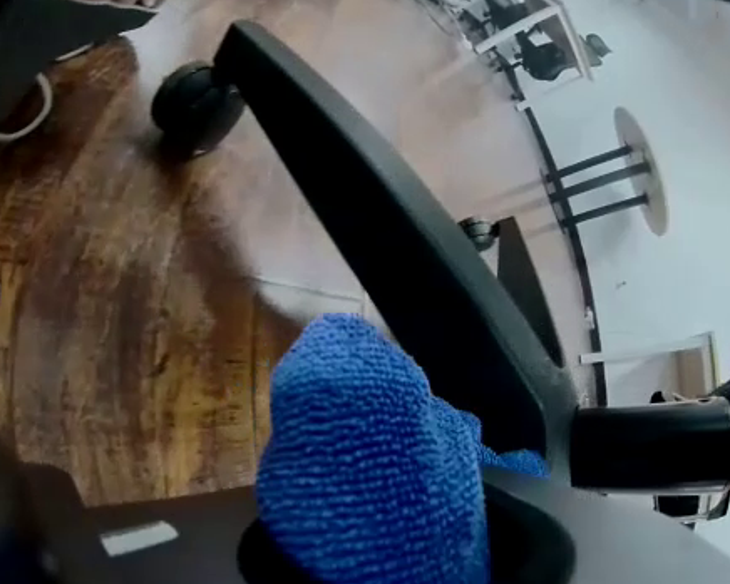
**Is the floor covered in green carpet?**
No, it looks like wood.

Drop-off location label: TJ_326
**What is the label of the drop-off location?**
The drop-off location label is TJ_326.

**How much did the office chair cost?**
I can't tell the chair's price from this photo.

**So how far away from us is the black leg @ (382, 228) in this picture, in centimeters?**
10.7

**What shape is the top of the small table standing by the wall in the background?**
The table's top is round.

